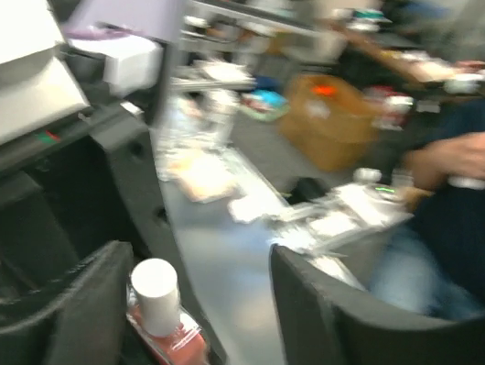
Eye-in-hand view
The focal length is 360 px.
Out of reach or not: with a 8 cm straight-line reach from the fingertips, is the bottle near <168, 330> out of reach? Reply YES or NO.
NO

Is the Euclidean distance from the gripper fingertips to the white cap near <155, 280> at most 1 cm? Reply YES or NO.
NO

